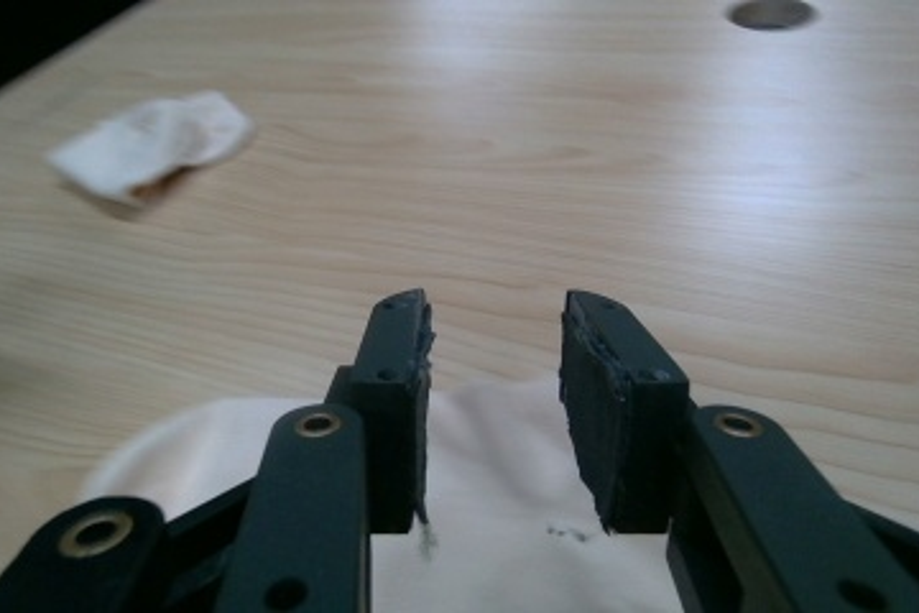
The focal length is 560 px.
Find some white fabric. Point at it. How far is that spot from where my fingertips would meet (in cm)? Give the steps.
Where the fingertips would meet: at (494, 338), depth ~ 11.2 cm
White fabric: at (172, 134), depth ~ 30.8 cm
Ahead = object depth - fingertip depth = 30.8 - 11.2 = 19.6 cm
Right of the fingertips ~ -16.4 cm
Down from the fingertips ~ -10.2 cm
Straight-line distance = sqrt(ahead**2 + right**2 + down**2) = sqrt(19.6**2 + (-16.4)**2 + (-10.2)**2) = 27.5 cm
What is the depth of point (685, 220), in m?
0.233
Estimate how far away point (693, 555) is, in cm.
6.9
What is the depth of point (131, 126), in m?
0.331
